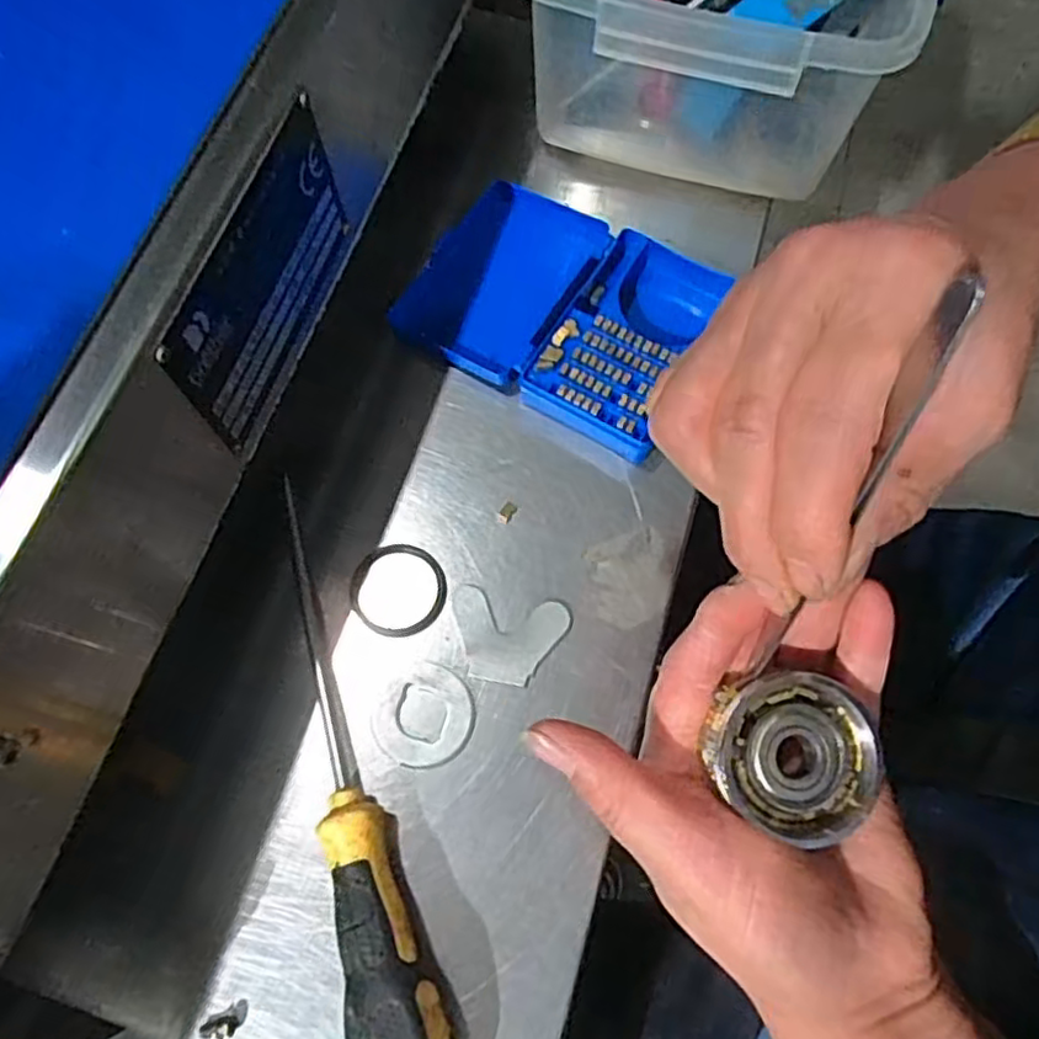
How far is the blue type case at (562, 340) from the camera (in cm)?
38.0
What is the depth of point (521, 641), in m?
0.328
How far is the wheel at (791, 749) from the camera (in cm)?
22.9
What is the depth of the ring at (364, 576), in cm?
33.6
